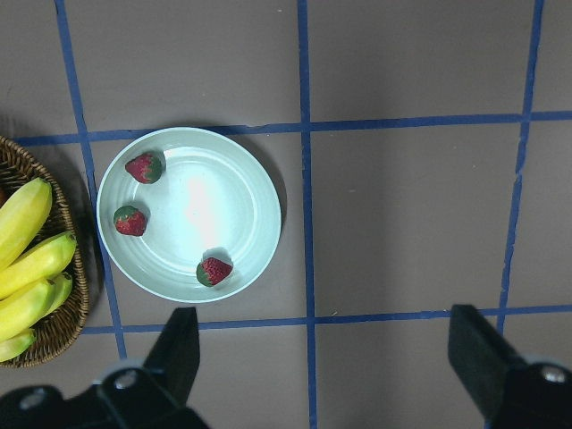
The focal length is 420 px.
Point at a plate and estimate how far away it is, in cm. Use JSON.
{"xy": [214, 196], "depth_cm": 46.3}
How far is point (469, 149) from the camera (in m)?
0.459
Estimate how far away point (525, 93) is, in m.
0.443
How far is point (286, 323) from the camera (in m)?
0.519
